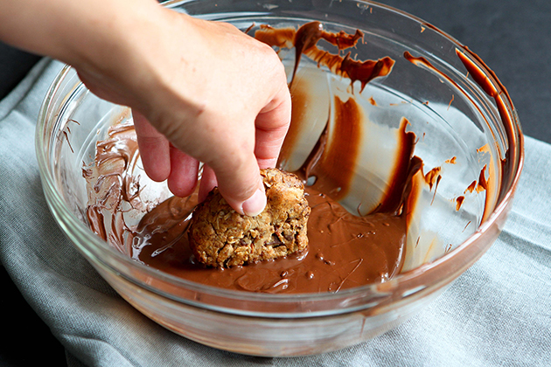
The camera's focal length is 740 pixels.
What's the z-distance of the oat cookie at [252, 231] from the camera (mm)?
356
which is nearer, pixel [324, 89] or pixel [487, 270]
pixel [487, 270]
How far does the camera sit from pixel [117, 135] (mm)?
409
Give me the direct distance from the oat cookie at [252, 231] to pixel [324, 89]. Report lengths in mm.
129
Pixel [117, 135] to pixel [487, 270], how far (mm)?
211
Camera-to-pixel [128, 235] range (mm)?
388
